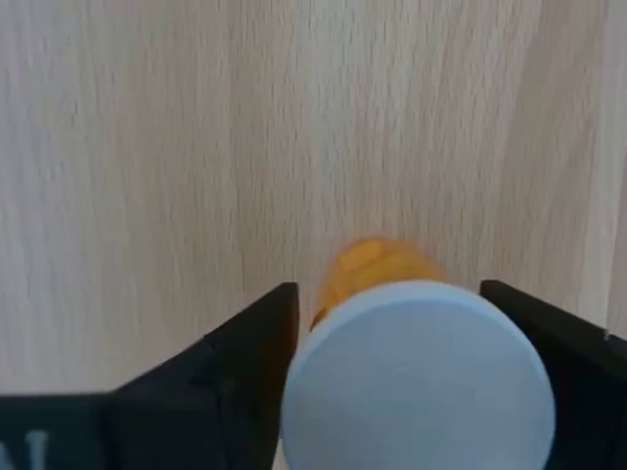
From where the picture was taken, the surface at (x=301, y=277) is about 0.136m away.
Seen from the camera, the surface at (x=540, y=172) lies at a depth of 0.127m.
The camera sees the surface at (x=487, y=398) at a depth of 0.067m.
